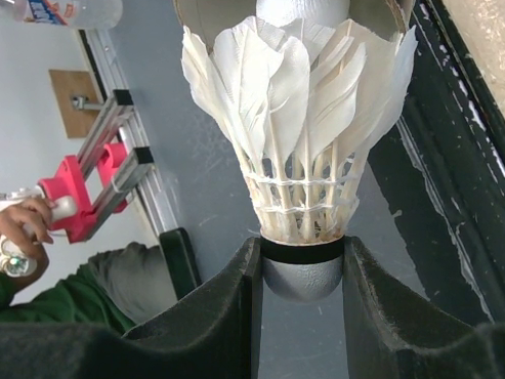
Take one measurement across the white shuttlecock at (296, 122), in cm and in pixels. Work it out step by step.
Actual size ≈ 6.1 cm
Opposite edges: (293, 245), (300, 20)
Apparent size = √((300 − 293)² + (245 − 20)²) = 225 px
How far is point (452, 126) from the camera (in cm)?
35.8
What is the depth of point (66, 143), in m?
2.557
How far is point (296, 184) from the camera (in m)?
0.120
